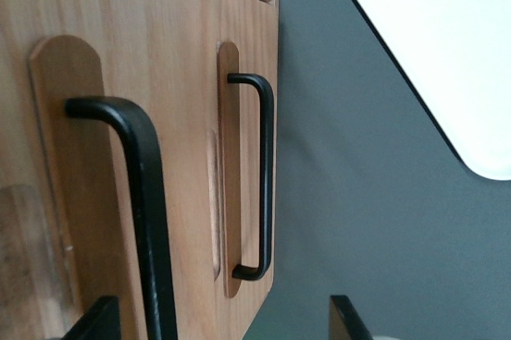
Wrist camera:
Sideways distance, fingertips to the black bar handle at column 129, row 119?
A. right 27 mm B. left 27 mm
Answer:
B.
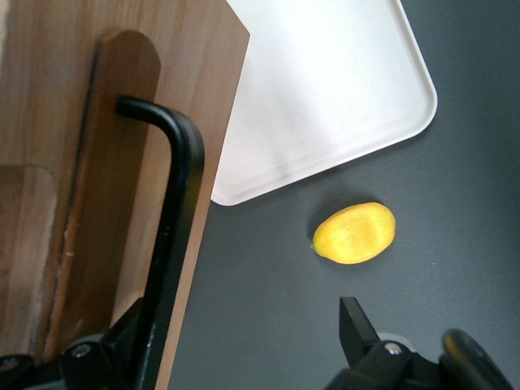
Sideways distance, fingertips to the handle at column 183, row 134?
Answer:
left 16 mm
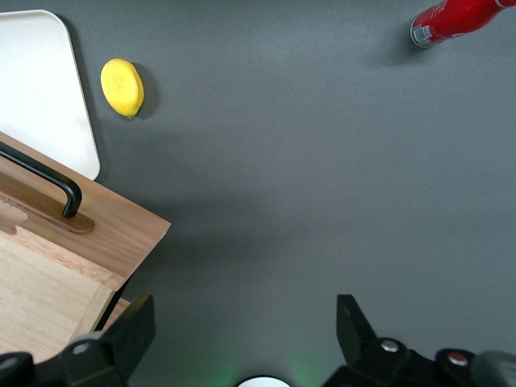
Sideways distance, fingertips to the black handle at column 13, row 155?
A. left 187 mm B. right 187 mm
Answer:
A.
